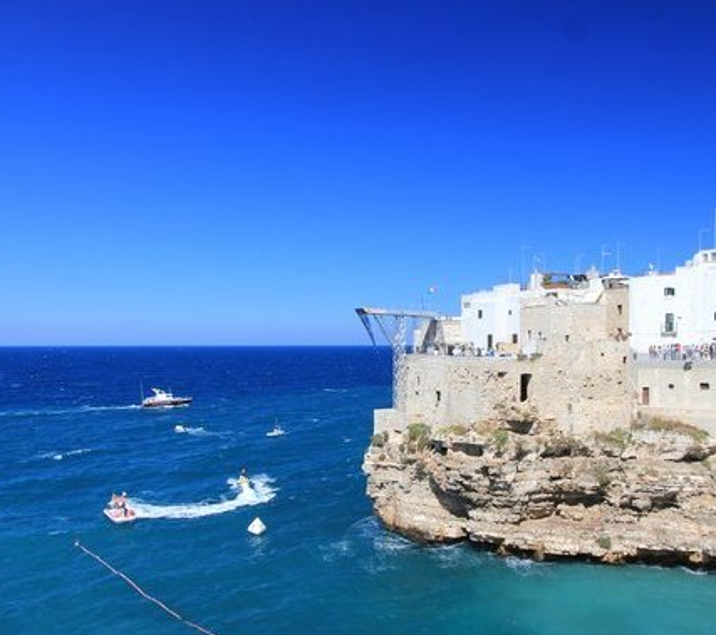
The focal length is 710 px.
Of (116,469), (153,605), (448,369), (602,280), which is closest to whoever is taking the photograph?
(153,605)

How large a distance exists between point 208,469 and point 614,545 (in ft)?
119

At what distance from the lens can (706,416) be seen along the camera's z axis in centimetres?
3552

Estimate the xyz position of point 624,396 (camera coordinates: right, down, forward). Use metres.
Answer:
(13.96, 4.14, 36.68)

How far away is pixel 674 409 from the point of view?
1435 inches

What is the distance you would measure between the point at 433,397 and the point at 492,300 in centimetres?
1171

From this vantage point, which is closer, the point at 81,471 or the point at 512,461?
the point at 512,461

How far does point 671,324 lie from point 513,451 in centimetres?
1614

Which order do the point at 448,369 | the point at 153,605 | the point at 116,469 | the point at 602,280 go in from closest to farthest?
1. the point at 153,605
2. the point at 448,369
3. the point at 602,280
4. the point at 116,469

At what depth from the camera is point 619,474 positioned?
3452 cm

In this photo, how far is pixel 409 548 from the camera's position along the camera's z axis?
37718mm

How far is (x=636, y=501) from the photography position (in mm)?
33833

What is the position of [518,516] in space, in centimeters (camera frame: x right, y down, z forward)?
(812, 1007, 3519)

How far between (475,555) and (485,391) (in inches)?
334

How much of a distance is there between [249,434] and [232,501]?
28.2 m

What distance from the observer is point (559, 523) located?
35.1 meters

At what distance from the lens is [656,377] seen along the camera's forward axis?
37206mm

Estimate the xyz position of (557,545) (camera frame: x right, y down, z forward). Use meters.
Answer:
(9.89, 11.31, 34.51)

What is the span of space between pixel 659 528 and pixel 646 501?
1.49 m

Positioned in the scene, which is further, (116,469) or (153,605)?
(116,469)

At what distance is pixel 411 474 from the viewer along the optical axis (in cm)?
3874

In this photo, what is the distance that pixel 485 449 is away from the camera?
116ft
